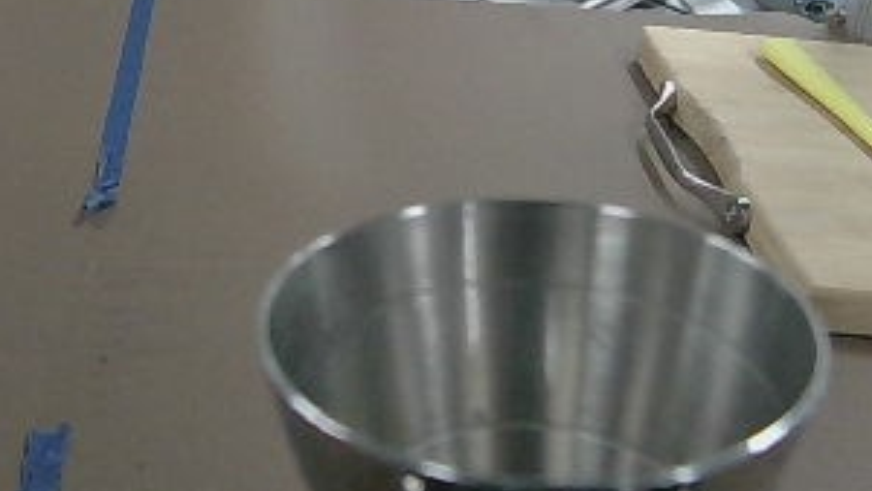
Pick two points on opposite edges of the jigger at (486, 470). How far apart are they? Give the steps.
True size: about 5.2 cm
Opposite edges: (303, 470), (780, 470)
Size in the image = 780 - 303 = 477 px
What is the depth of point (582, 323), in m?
0.181
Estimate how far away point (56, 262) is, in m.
0.428
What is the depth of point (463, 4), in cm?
69.7
